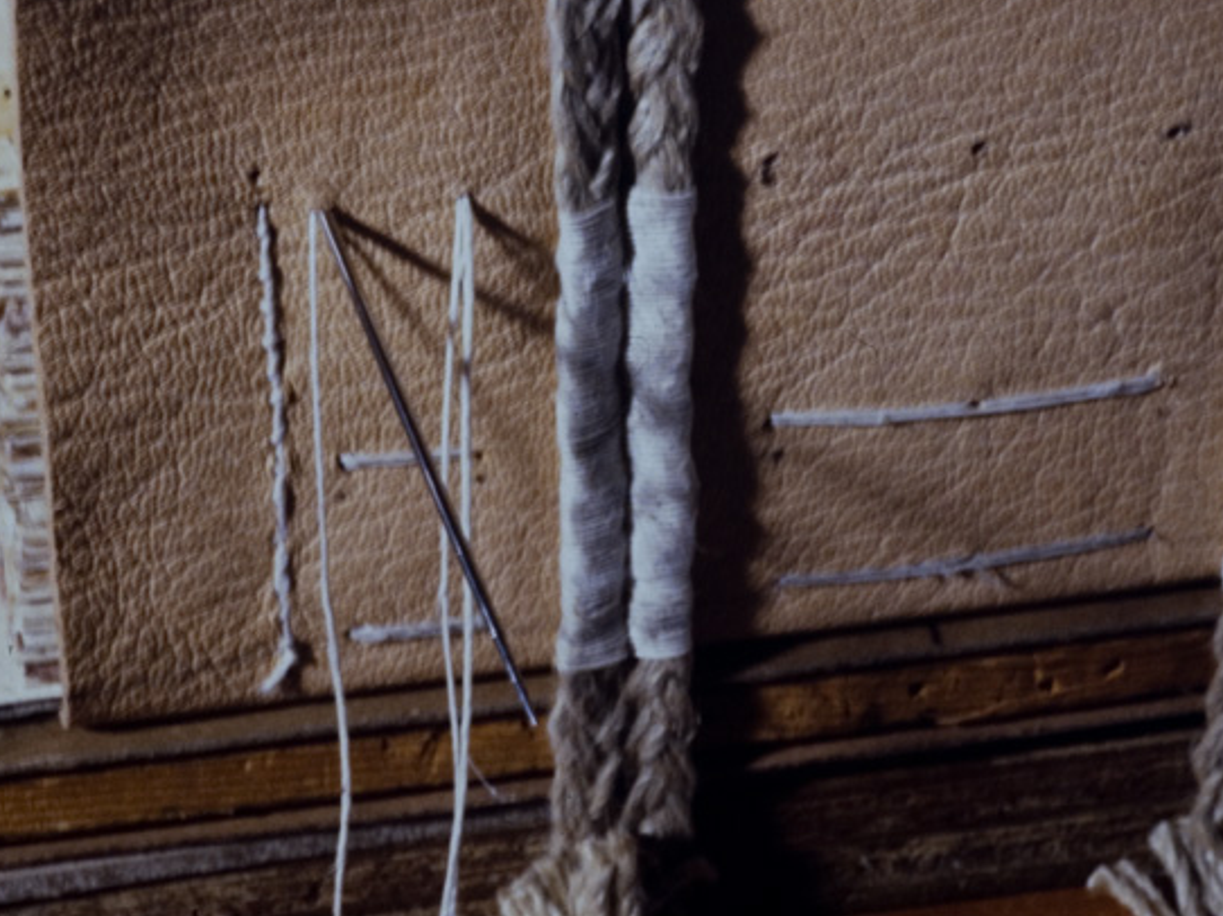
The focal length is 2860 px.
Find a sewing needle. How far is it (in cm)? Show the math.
Location: (423, 463)
Endpoints: (319, 210), (531, 720)
Span in the image = √((531 − 319)² + (720 − 210)²) = 552 px
True span ≈ 5.1 cm
Depth = focal length × true span ÷ span in the image = 2860 × 5.1 ÷ 552 = 26.4 cm
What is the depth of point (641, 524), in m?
0.274
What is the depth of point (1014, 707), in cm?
29.5
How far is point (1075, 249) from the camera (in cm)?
27.4
